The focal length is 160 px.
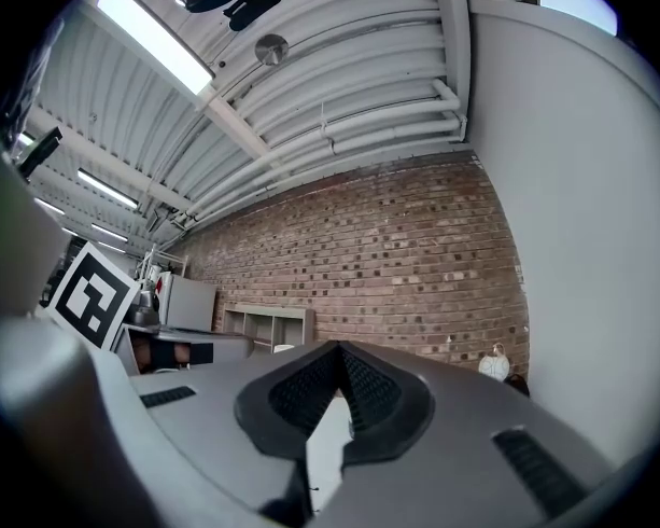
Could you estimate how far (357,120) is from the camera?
0.894 meters

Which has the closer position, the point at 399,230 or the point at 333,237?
the point at 399,230

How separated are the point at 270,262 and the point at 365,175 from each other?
1.135 metres

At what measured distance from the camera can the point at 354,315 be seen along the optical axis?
99.9cm

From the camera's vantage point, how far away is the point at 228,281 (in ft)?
5.416

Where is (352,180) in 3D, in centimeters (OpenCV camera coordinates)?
(19.2, -72.7, 132.1)

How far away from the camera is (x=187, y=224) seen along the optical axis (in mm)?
2248

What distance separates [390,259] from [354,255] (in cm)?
24.2

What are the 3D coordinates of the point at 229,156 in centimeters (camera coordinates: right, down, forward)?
(-118.6, -124.9, 155.8)

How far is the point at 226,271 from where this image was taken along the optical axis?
1.723 metres

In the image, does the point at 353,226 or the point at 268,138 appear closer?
the point at 353,226

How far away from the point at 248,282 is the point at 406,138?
73.52 inches

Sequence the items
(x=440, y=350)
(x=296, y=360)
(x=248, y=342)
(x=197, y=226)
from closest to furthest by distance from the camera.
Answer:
1. (x=296, y=360)
2. (x=248, y=342)
3. (x=440, y=350)
4. (x=197, y=226)

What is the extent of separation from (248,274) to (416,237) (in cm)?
150.2

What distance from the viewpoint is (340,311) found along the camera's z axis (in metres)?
1.043

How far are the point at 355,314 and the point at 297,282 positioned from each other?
1.680 ft

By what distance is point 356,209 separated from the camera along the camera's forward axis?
1214mm

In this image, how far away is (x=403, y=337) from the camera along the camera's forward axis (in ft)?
2.760

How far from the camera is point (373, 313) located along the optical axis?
3.132 feet

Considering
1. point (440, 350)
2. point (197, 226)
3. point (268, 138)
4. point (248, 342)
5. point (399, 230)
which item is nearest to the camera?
point (248, 342)

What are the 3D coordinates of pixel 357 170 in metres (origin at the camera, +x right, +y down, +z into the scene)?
(0.244, -0.835, 1.332)

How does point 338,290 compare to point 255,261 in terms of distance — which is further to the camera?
point 255,261

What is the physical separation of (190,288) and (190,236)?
2094 mm
